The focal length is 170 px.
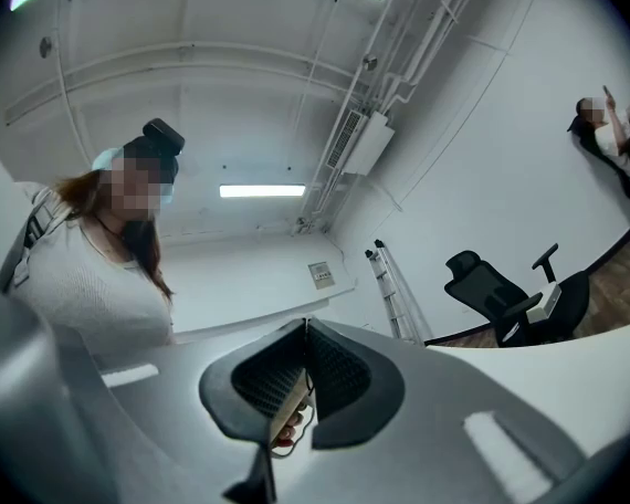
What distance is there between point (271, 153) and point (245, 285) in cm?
210.0

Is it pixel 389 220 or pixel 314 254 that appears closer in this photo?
pixel 389 220

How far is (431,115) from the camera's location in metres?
1.435

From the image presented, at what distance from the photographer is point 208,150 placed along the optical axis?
5.561 ft

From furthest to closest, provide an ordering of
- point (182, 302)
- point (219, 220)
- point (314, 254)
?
point (314, 254) → point (219, 220) → point (182, 302)

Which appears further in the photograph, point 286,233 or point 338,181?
point 286,233

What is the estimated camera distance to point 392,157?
2.096 meters

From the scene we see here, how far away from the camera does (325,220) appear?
3.541 m

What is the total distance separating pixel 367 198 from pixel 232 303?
9.130ft

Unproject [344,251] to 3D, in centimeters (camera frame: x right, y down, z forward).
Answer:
(60.7, -0.9, 343.7)

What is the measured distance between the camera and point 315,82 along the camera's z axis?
135.5 cm

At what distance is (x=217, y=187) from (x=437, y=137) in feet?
10.030

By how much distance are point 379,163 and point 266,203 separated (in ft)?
6.586

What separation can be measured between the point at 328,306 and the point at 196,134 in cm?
328.1

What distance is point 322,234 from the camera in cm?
371.9

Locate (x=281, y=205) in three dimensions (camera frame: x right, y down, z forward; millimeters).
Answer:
(-618, -859, 2937)

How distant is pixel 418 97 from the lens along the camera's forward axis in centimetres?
147.2

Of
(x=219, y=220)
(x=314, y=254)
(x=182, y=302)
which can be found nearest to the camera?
(x=182, y=302)

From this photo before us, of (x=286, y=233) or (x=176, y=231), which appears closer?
(x=176, y=231)

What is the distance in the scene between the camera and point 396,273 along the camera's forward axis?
2344 millimetres

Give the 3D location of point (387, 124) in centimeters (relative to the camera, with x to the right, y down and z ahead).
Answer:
(98.8, -168.2, 177.4)

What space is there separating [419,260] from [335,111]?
2.328 meters

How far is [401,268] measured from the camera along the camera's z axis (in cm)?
231.2
